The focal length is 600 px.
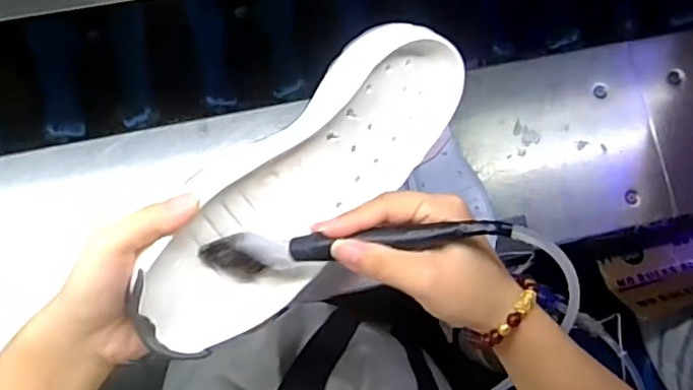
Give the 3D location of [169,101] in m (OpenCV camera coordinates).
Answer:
(-0.213, -0.113, 0.726)

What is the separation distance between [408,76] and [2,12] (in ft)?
1.628

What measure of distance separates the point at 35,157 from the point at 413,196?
47.9 cm

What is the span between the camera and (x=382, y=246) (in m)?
0.322

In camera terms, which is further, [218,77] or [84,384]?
[218,77]

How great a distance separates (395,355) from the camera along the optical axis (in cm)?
59.3

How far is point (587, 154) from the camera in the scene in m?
0.721

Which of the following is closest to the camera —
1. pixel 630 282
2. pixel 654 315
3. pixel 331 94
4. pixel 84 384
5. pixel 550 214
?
pixel 84 384

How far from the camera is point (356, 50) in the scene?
390 millimetres

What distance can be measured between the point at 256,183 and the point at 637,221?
0.542 m

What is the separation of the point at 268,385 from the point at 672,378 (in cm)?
65.2

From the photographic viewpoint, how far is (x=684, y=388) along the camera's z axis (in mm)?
830

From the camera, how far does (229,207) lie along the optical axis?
35.2 cm

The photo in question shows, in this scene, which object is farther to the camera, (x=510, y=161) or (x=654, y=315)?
(x=654, y=315)

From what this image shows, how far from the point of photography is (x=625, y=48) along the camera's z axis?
29.31 inches

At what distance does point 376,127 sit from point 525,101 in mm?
378

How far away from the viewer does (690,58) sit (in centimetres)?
83.1

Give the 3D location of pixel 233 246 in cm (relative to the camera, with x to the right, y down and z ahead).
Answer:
(-6.6, 3.0, 35.0)

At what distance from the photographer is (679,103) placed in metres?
0.799

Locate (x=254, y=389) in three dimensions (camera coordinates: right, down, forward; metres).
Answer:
(-0.073, 0.154, 0.476)

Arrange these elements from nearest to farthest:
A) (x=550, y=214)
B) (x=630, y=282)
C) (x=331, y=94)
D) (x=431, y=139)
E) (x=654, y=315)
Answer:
1. (x=331, y=94)
2. (x=431, y=139)
3. (x=550, y=214)
4. (x=630, y=282)
5. (x=654, y=315)

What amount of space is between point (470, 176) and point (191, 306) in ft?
1.355

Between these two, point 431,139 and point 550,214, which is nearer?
point 431,139
